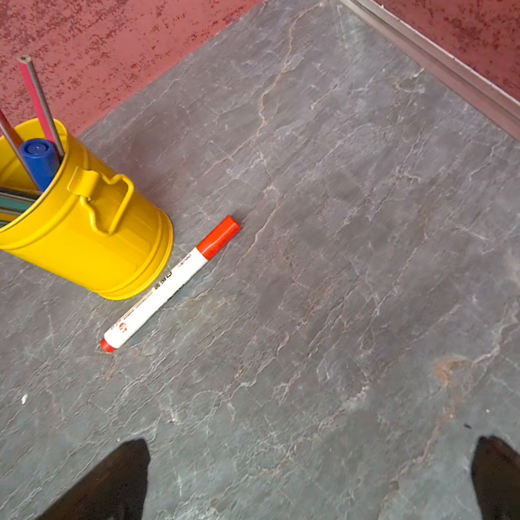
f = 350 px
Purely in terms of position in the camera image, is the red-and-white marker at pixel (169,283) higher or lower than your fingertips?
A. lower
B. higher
B

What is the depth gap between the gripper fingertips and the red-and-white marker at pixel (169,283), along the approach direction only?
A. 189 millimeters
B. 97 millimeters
A

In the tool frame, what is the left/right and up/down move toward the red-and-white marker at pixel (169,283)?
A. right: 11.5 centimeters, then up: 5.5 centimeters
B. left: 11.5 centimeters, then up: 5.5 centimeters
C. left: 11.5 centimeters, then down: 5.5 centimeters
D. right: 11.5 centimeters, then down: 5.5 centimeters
C

